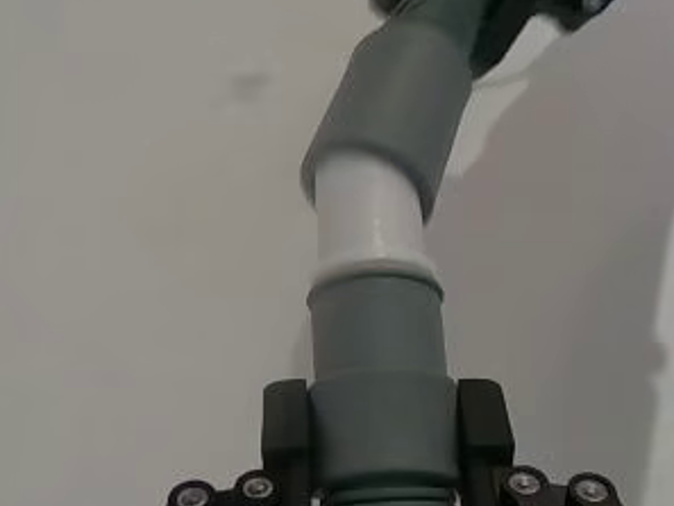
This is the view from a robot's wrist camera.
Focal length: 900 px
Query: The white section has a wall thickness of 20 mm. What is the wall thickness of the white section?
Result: The white section's wall is 20 mm thick.
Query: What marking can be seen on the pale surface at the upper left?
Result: A faint dark smudge
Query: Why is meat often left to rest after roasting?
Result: Resting helps the meat keep its juices when it is cut.
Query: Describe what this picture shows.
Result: A gripper's black jaws hold a grey pipe-like fitting, which is joined by a white section to an angled grey piece held by more black parts above, all against a pale surface.
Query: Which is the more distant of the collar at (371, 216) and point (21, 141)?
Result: Point (21, 141)
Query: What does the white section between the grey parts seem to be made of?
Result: Smooth plastic
